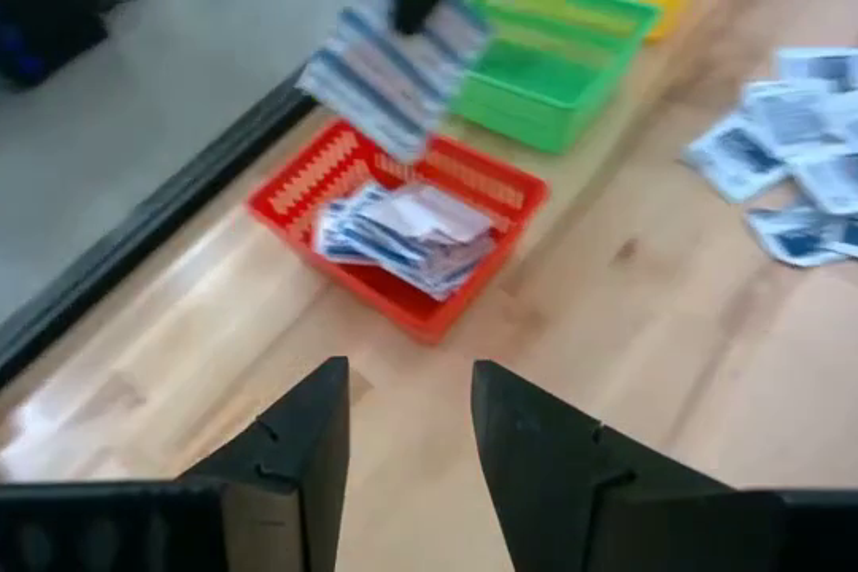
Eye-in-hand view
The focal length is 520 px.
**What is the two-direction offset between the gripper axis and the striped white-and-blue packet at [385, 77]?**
0.4 centimeters to the left and 6.5 centimeters up

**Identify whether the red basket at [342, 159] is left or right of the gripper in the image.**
left

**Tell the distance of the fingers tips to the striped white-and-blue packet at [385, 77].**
12.5 centimeters

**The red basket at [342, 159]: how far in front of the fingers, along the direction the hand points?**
27.4 centimeters

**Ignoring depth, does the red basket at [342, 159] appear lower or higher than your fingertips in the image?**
higher

